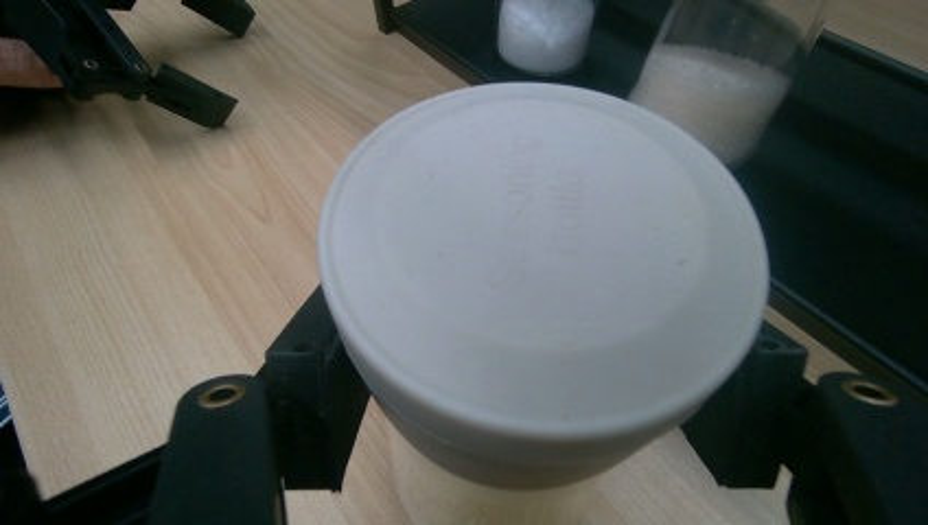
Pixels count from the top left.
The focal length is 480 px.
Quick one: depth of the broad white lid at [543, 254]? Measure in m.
0.063 m

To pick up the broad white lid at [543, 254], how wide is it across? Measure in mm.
60 mm

